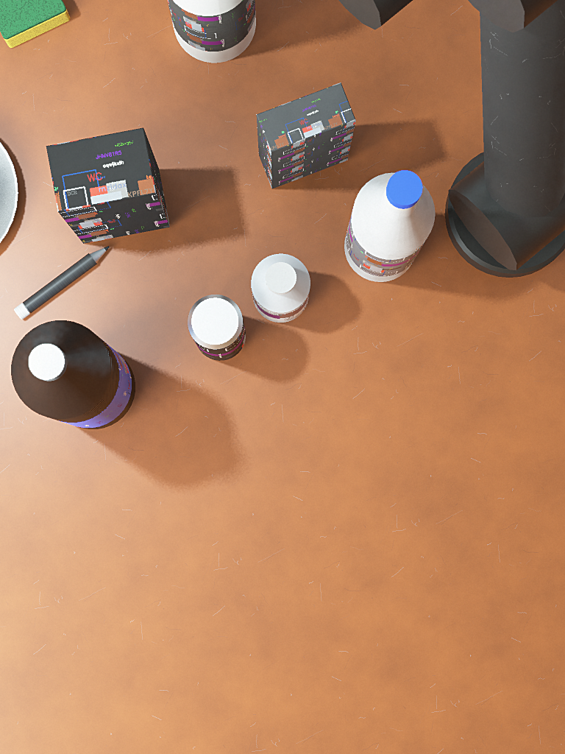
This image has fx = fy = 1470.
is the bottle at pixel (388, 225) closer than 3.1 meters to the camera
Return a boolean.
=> true
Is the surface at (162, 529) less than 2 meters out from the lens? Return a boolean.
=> true
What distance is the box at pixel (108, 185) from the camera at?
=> approximately 1.37 meters
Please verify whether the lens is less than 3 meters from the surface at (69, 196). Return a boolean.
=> true
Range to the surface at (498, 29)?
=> approximately 1.05 meters
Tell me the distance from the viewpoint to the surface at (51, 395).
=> approximately 1.26 meters
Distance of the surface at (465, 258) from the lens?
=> approximately 1.53 meters
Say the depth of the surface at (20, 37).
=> approximately 1.54 meters
